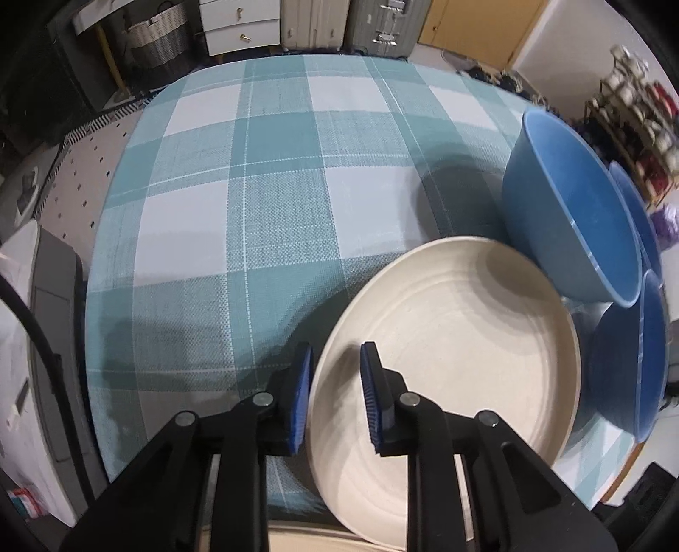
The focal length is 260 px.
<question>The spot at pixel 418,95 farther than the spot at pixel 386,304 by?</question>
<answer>4.0 in</answer>
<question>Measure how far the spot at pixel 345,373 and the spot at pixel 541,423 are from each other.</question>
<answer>6.4 in</answer>
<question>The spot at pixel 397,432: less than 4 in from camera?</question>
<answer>yep</answer>
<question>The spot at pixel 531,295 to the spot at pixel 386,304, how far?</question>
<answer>4.1 in</answer>
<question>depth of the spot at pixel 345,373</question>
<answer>4.7 in</answer>
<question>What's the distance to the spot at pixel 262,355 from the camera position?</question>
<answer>5.5 in</answer>
